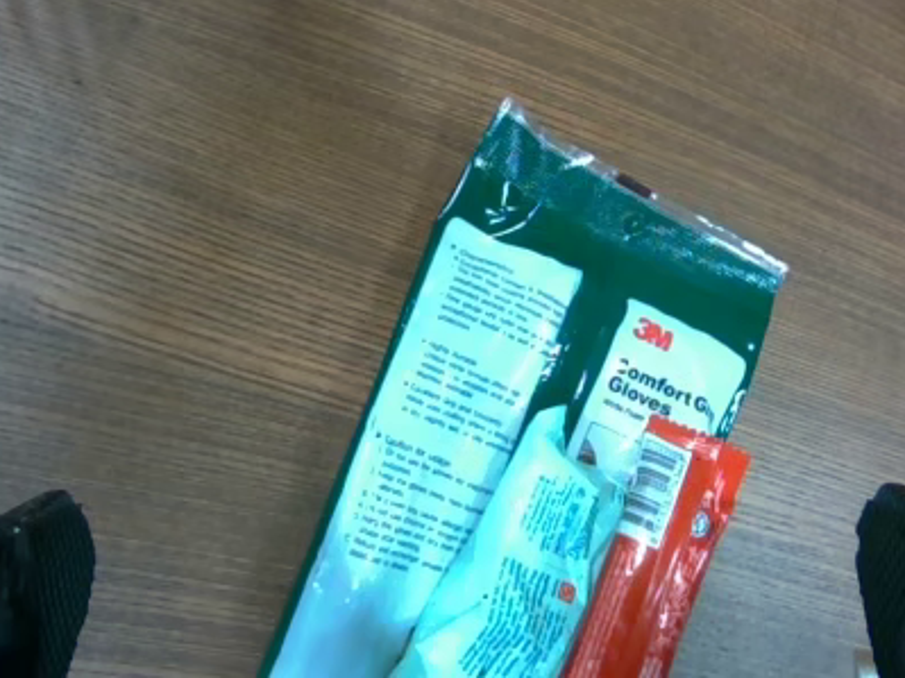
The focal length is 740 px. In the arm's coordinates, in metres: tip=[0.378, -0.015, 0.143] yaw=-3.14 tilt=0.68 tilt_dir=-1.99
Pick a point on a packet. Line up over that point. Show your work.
Packet: at (692, 465)
Where the gripper would land: (321, 443)
Gap right in the picture ≈ 0.112 m
Gap up in the picture ≈ -0.005 m
Picture right, in the arm's axes = (cos(yaw), sin(yaw)) = (cos(-3.14), sin(-3.14)) = (-1.000, -0.002)
Picture up, in the arm's axes = (-sin(yaw), cos(yaw)) = (0.002, -1.000)
Move = gap right · picture right + gap up · picture up = 0.112 · (-1.000, -0.002) + (-0.005) · (0.002, -1.000) = (-0.112, 0.005) m
New position = tip + move = (0.378, -0.015) + (-0.112, 0.005) = (0.266, -0.010) m
Distance to move = √((-0.112)² + 0.005²) = 0.112 m
Already lined up (within 0.02 m)? 0.112 ≥ 0.02, so no
